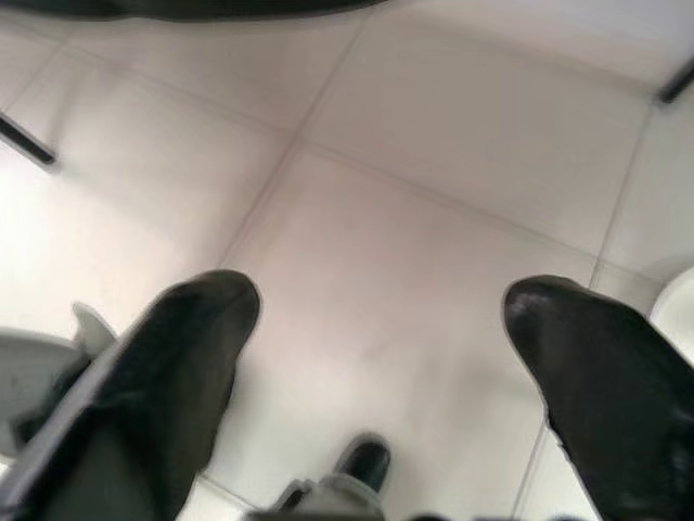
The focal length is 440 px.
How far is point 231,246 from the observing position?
77.1cm

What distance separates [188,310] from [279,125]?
852 mm

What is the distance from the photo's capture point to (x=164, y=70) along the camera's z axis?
93.2 centimetres

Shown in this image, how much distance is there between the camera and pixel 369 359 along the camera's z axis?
26.20 inches

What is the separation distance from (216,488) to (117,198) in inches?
21.51

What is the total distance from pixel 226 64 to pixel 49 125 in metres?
0.38

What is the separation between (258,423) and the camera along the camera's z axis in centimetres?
64.7

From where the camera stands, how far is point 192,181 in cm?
83.0

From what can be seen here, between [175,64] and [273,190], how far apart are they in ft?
1.27

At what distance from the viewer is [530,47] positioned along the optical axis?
2.997ft

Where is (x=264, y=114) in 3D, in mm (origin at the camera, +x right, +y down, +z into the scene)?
(-167, -280, 888)

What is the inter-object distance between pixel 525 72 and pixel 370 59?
316 mm

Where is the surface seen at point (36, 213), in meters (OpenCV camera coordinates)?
(-0.591, -0.076, 0.833)

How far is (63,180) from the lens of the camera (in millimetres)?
850

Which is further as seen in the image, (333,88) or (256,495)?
(333,88)

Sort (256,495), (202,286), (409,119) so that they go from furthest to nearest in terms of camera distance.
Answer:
(409,119) → (256,495) → (202,286)

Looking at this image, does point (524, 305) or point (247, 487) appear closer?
point (524, 305)

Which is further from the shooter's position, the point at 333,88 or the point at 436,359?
the point at 333,88

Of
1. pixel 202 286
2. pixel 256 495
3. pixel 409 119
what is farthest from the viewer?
pixel 409 119

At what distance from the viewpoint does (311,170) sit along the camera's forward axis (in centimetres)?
83.4

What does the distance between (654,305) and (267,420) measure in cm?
58.3

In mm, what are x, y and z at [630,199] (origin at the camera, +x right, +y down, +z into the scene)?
(476, -90, 733)

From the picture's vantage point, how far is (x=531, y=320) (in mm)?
93
